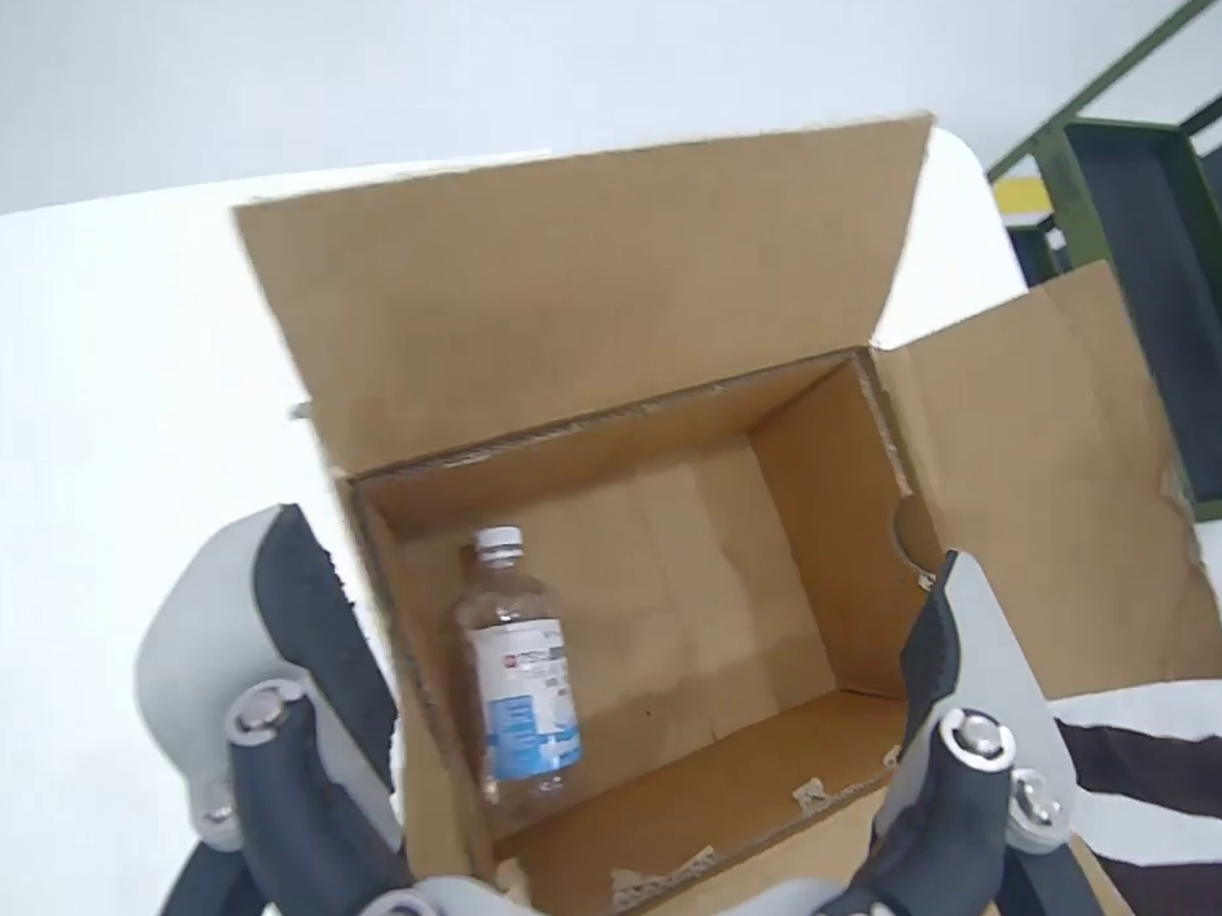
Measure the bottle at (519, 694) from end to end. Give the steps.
True span ≈ 19.9 cm
Opposite edges: (492, 527), (538, 813)
Span in pixels = sqrt((538 - 492)^2 + (813 - 527)^2) = 290 px
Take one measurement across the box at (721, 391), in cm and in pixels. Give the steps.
True span ≈ 32.4 cm
Opposite edges: (655, 148), (835, 811)
Span in pixels = sqrt((835 - 655)^2 + (811 - 148)^2) = 687 px
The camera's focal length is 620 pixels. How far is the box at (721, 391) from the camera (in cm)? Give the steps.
Distance = focal length * true span / span in pixels = 620 * 32.4 / 687 = 29.2 cm
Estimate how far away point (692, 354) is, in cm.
31.6
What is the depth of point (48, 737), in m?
0.360
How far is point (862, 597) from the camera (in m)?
0.434
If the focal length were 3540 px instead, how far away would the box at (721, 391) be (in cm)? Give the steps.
Distance = focal length * true span / span in pixels = 3540 * 32.4 / 687 = 167.0 cm
